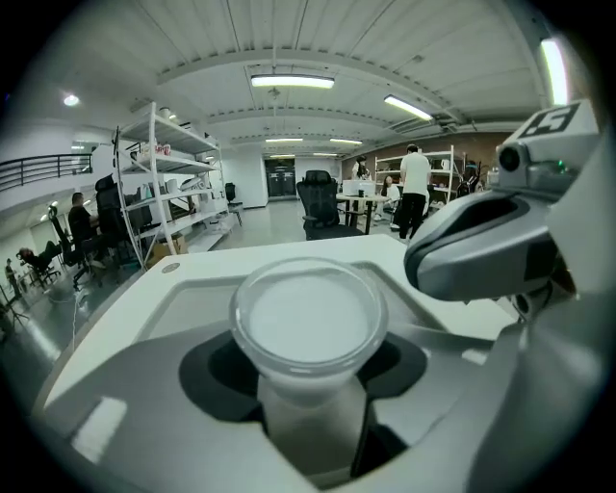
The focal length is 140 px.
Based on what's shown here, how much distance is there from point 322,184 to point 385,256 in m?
1.461

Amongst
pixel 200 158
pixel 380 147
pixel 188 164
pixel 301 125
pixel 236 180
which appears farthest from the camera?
pixel 236 180

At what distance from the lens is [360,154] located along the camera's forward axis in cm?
501.9

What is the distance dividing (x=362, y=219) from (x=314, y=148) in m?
3.596

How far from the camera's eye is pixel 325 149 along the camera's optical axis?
16.426ft

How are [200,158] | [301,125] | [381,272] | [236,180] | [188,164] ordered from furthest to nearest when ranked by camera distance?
[236,180] > [301,125] > [200,158] > [188,164] > [381,272]

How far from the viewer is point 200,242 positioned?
208.0 cm

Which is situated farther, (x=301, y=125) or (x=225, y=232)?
(x=301, y=125)

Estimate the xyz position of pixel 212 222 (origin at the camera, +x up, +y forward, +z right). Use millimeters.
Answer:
(404, 2242, -1660)

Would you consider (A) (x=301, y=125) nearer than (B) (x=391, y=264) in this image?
No

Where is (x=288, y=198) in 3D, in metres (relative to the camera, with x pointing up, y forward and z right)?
(1.968, 5.836, -0.817)

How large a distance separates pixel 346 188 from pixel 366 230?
833mm

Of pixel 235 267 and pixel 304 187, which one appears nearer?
pixel 235 267

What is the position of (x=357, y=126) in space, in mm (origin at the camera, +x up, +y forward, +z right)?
(3646, 3562, 1510)

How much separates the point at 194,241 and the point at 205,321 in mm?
2670

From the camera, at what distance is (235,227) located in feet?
10.931

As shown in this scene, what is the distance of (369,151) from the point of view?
489.9cm

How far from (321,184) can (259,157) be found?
496.8cm

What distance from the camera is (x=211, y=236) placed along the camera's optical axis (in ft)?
7.574

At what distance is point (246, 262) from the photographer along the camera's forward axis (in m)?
0.342

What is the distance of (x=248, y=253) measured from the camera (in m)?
0.385

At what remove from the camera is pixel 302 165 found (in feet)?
17.094

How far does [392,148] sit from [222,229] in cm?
568.7
